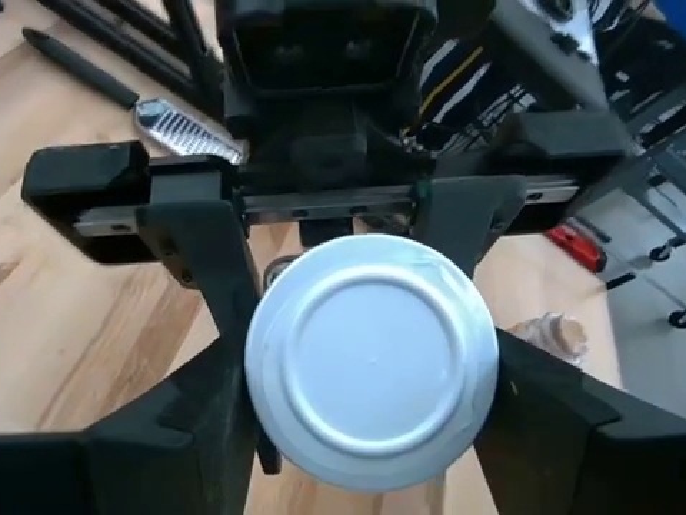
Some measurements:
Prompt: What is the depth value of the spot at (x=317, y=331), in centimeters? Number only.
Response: 8.1

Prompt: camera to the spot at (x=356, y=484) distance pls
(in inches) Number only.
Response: 3.1

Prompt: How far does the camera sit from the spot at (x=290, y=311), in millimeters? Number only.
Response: 80

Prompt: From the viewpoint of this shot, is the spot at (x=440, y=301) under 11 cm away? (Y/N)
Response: Y.

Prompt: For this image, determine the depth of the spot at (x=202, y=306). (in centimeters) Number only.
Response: 40.1

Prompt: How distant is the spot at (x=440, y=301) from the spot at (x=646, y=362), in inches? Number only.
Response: 125.7

